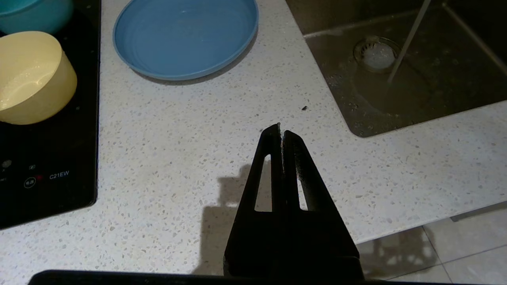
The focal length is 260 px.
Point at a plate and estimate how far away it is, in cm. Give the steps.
Location: (186, 36)
Edges: (113, 40), (253, 40)
Span in the image = 253 - 113 = 140 px
Real span ≈ 18.7 cm
Distance from the camera = focal length × real span / span in the image = 260 × 18.7 / 140 = 34.7 cm
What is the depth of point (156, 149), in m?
0.300
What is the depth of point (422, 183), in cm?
26.4
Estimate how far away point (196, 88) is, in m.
0.333
